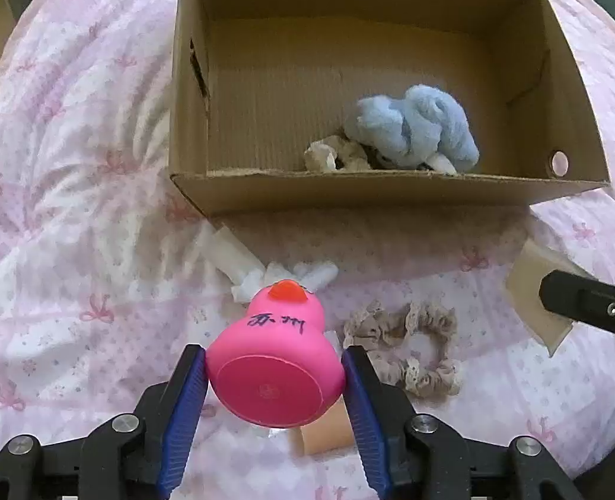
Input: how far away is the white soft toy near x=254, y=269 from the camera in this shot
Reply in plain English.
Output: 20.2 cm, roughly.
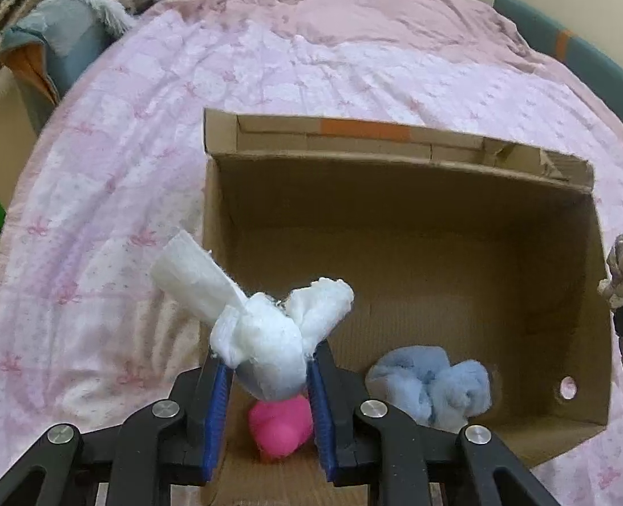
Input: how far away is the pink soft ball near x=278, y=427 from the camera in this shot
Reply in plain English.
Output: 20.6 cm, roughly.
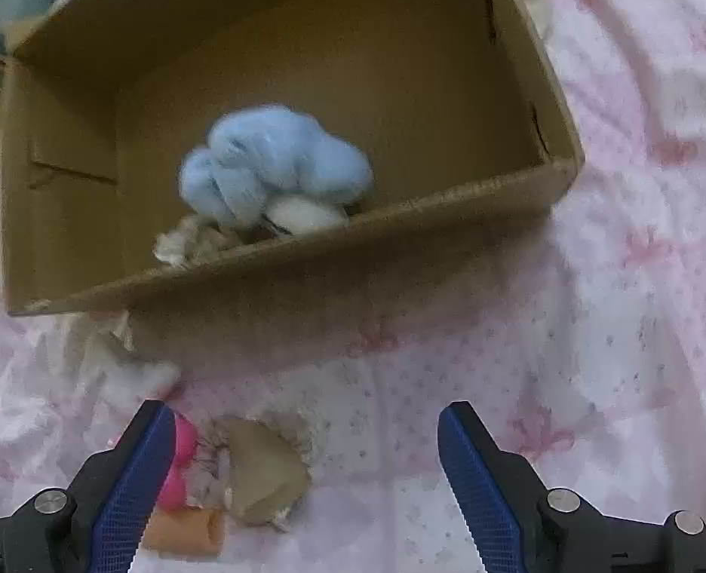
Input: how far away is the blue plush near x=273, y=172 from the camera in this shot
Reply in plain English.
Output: 19.8 cm, roughly.
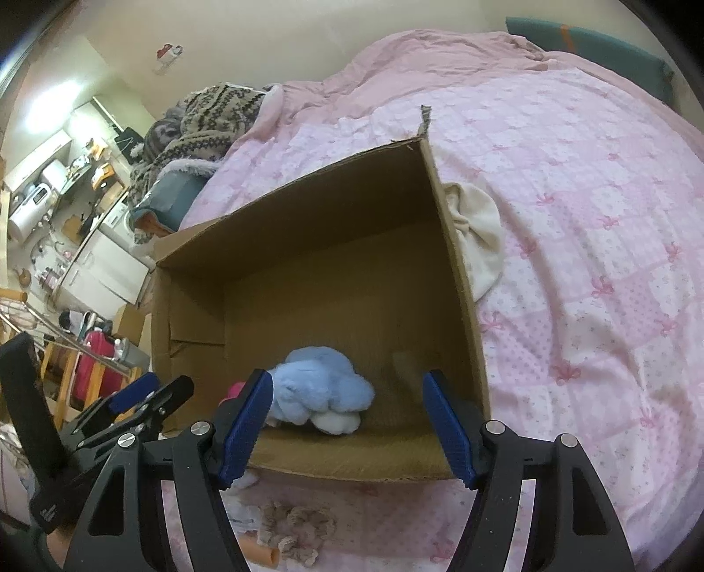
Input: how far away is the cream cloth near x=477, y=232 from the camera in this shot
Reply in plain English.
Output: 24.2 cm, roughly.
